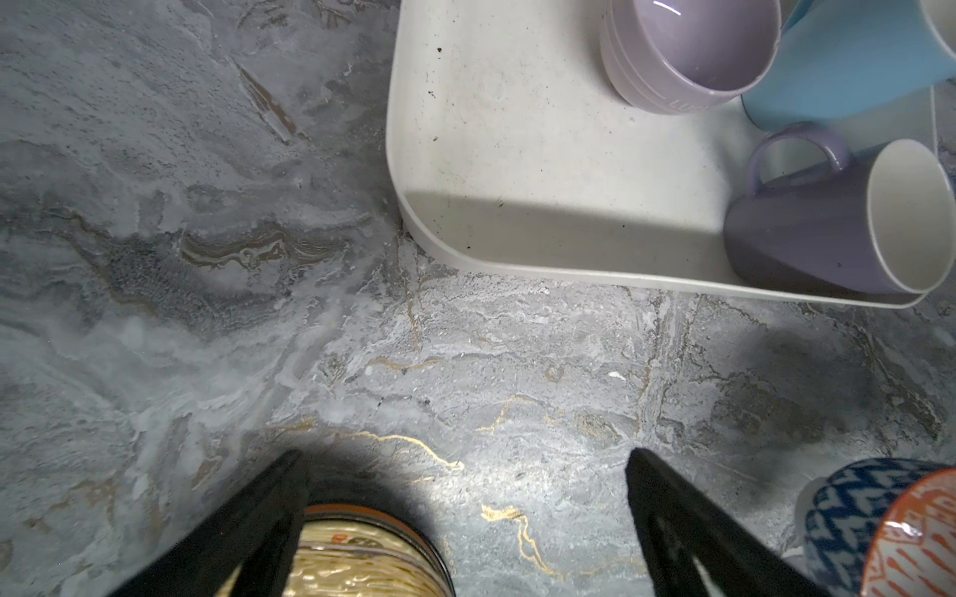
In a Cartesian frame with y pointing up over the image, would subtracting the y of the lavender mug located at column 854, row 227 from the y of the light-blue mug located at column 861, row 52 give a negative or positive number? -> positive
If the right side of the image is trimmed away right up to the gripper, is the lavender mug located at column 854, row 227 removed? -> yes
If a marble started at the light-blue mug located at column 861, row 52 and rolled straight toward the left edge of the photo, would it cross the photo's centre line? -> yes
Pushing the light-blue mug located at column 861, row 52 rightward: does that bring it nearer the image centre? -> no
